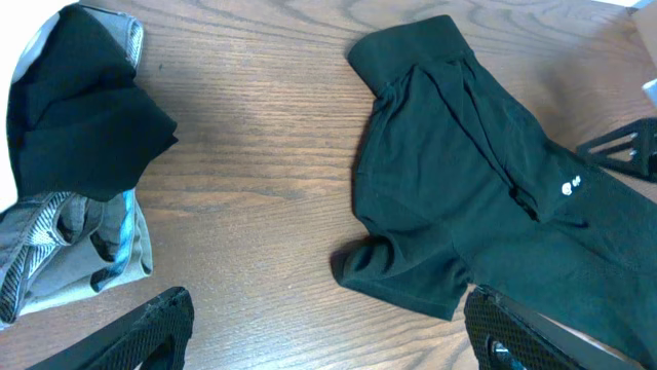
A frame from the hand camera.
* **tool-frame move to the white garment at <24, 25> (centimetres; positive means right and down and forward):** (-17.8, -7.1, +14.3)
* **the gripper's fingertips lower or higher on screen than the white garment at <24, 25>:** lower
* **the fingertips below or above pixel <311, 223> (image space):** below
